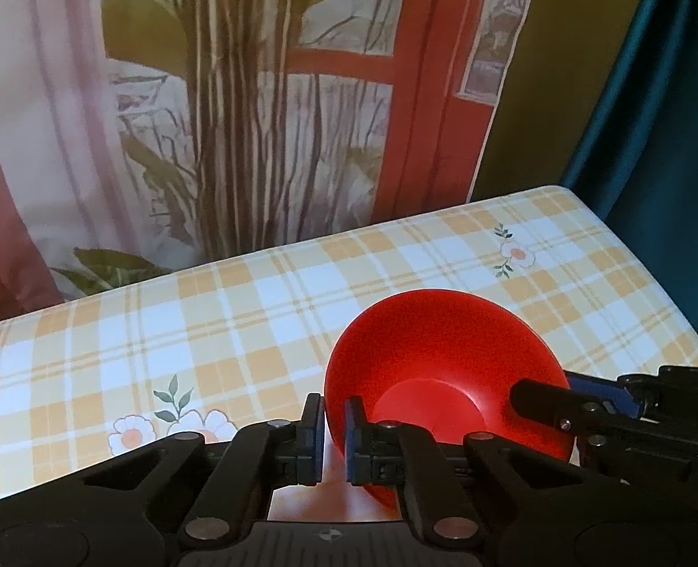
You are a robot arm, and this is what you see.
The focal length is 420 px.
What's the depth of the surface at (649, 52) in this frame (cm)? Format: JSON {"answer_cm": 33.6}
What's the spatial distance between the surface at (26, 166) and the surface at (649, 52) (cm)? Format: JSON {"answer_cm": 60.5}
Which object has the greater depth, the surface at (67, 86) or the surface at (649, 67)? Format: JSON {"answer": "surface at (649, 67)"}
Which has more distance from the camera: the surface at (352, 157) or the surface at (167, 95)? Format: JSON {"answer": "surface at (352, 157)"}
